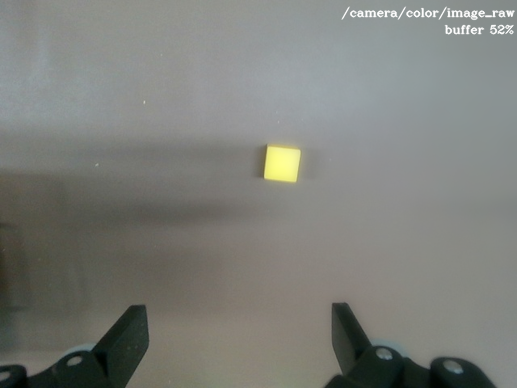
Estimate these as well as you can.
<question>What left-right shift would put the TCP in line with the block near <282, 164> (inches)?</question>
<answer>Right by 1.8 inches</answer>
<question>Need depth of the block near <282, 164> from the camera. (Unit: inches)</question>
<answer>Approximately 18.6 inches</answer>
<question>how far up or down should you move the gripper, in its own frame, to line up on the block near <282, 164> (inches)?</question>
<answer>Up by 2.7 inches</answer>
